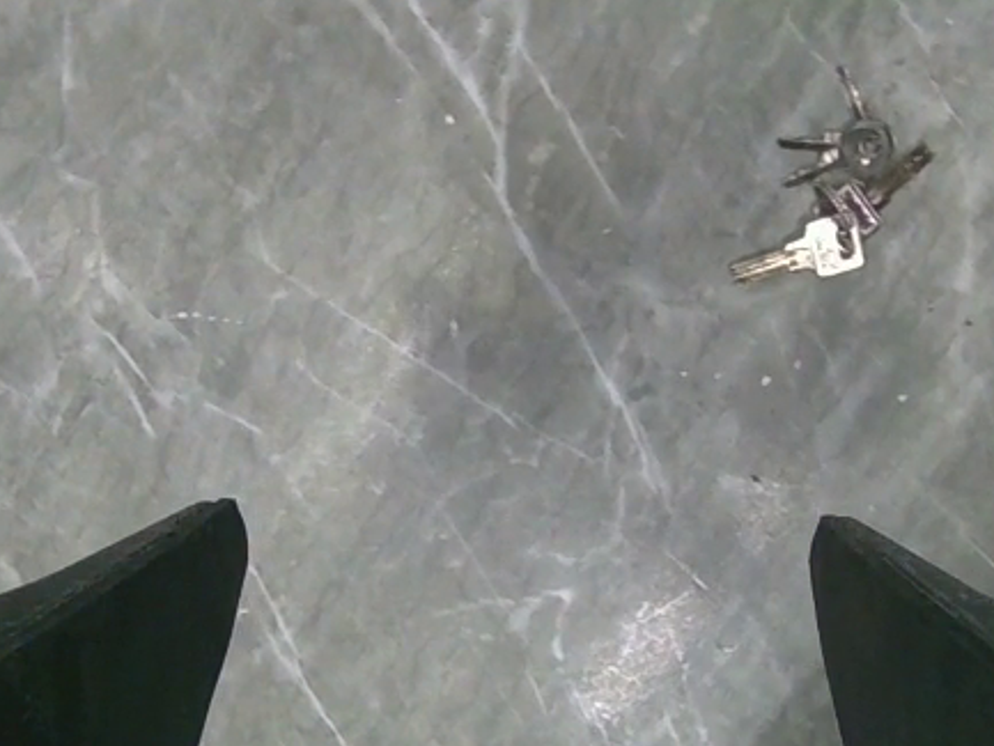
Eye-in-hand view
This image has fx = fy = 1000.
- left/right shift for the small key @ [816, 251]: 3.2 inches right
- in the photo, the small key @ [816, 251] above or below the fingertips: above
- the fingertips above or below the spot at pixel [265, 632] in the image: above
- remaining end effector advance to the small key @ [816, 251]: 6.0 inches
